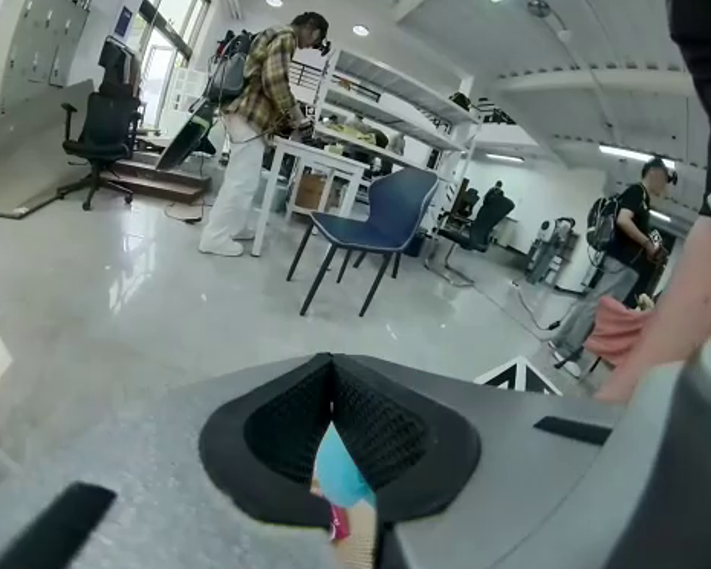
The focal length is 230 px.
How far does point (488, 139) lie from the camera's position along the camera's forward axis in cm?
477.7

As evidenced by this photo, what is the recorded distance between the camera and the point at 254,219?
201.3 centimetres

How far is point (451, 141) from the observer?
7.719 ft

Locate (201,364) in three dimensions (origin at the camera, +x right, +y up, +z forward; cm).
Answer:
(-49.2, -28.2, 66.1)

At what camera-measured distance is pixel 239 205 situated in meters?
1.15

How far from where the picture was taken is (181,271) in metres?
0.99

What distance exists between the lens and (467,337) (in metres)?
1.46

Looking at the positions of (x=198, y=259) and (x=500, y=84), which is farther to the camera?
(x=500, y=84)

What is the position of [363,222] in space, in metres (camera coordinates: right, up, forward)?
(0.048, 0.360, 1.320)

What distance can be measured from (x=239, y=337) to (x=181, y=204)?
168.2cm

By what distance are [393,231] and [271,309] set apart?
725 millimetres

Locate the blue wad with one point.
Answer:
(337, 473)

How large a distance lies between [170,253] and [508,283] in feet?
13.34

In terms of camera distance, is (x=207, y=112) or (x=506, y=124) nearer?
(x=207, y=112)

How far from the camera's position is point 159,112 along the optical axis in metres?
3.49

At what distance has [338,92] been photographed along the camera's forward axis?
171.8 centimetres

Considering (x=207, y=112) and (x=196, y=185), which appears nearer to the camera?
(x=207, y=112)

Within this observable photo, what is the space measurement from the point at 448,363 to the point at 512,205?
71.79 inches
